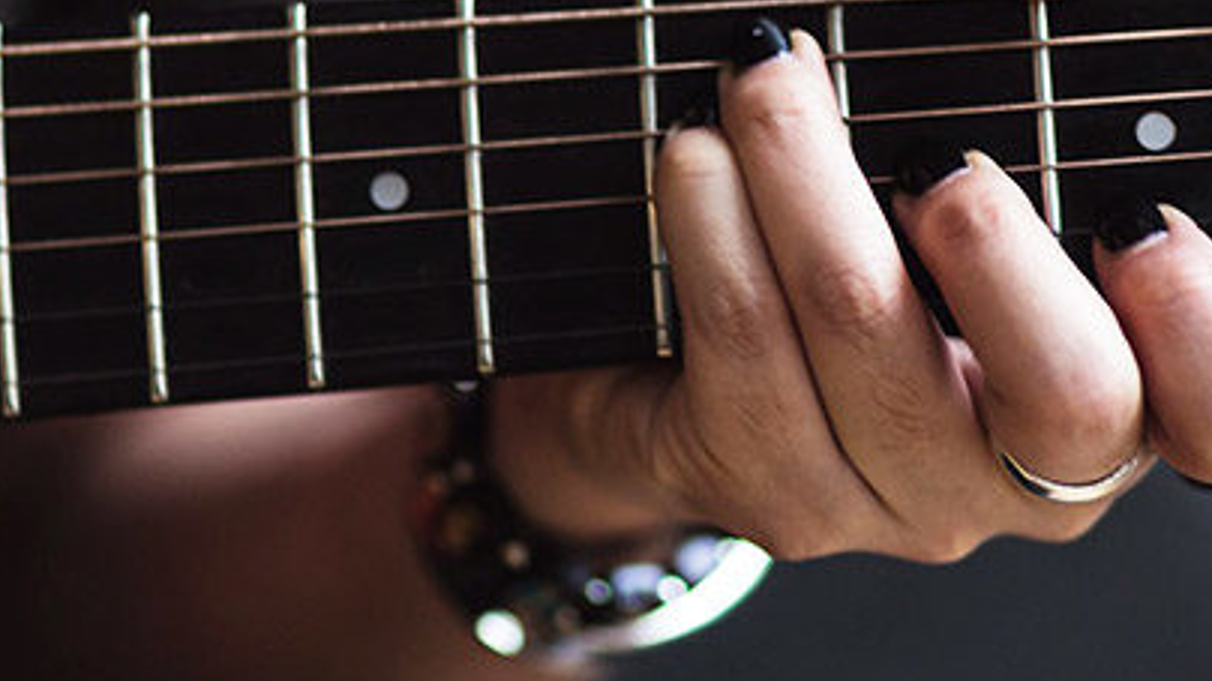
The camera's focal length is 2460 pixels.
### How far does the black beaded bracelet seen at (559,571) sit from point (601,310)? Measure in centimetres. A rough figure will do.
8

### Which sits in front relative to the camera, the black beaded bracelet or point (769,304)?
point (769,304)

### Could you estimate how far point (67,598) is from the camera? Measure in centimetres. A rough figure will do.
45

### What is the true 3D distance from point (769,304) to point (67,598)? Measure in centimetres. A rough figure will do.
21

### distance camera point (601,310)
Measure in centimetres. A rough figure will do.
31

